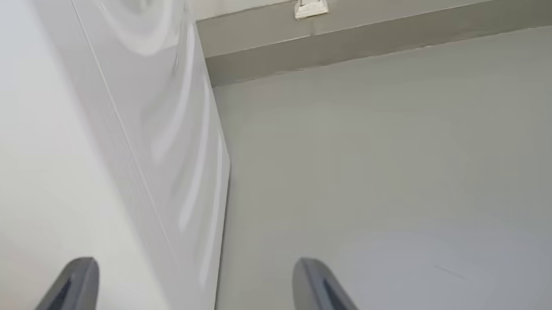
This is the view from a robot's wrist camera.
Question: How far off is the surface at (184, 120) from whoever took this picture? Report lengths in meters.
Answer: 0.555

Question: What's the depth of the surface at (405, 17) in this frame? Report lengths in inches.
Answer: 40.2

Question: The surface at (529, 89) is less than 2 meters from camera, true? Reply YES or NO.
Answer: YES

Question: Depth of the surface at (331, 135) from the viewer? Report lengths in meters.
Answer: 0.862

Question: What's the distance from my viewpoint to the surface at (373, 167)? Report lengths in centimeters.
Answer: 77.4

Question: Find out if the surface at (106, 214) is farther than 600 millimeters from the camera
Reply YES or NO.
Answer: NO

